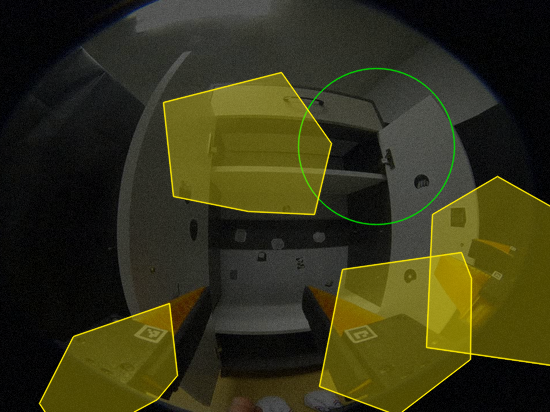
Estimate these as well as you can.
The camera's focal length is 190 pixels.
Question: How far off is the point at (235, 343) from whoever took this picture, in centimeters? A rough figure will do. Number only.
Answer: 45

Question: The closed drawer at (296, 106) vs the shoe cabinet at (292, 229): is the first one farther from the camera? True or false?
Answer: false

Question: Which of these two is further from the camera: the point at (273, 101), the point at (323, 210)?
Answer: point at (323, 210)

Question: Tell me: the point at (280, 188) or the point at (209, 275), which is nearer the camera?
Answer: point at (209, 275)

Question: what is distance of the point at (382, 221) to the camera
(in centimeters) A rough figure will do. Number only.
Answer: 46

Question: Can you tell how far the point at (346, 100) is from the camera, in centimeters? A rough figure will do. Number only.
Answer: 47

